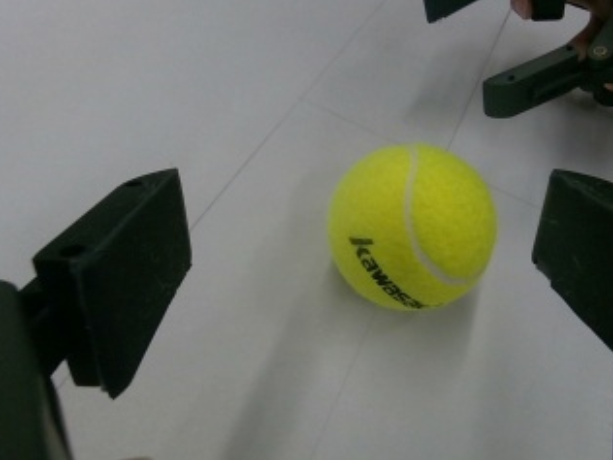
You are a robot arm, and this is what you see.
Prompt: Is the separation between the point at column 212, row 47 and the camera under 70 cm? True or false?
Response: True

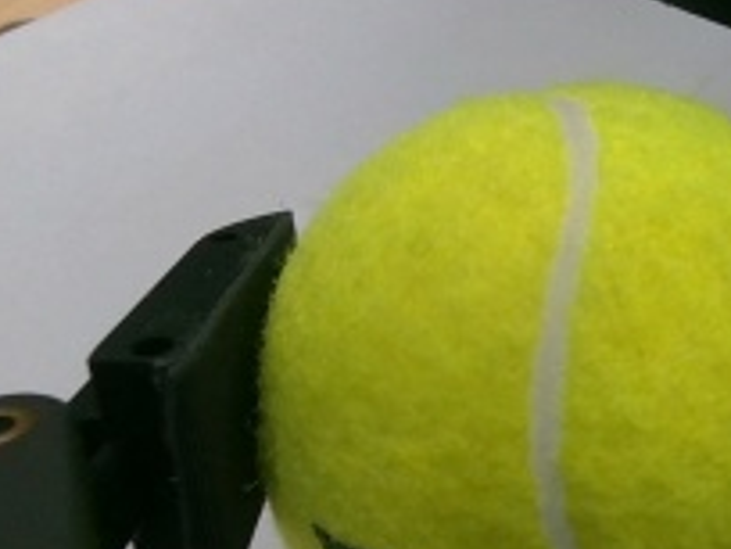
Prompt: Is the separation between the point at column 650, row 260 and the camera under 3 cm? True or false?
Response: False

